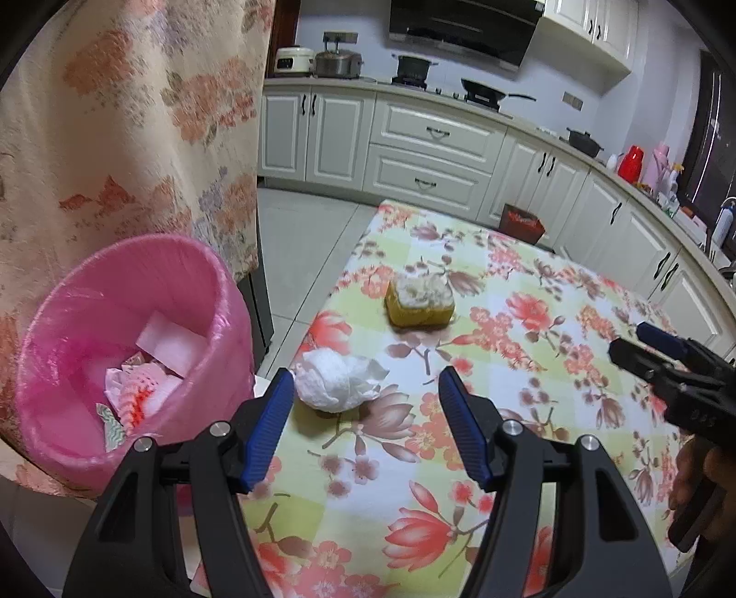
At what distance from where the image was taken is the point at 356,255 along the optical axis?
1.188 feet

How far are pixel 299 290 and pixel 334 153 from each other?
931 mm

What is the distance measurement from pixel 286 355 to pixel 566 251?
5.499 ft

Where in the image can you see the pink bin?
(115, 349)

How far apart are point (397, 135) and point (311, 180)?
625mm

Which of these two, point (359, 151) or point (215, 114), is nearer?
point (215, 114)

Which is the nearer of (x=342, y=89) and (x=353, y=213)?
(x=342, y=89)

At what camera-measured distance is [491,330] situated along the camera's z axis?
302mm

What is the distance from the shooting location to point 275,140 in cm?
152.6

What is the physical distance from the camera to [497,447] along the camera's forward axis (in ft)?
0.230

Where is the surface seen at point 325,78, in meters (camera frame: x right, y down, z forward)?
(-0.228, -1.274, 1.227)

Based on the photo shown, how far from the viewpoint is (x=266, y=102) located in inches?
53.08

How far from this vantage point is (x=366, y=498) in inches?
6.72

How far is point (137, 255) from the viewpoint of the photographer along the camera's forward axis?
0.747 feet

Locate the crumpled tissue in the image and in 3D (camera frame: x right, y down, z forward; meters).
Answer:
(335, 379), at (-0.021, 0.053, 0.191)

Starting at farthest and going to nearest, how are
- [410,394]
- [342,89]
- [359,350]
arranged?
[342,89] → [359,350] → [410,394]

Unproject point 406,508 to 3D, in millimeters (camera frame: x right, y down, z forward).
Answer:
(30, 150, 167)

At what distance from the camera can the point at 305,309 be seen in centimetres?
110.0

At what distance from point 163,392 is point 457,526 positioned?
0.267 m
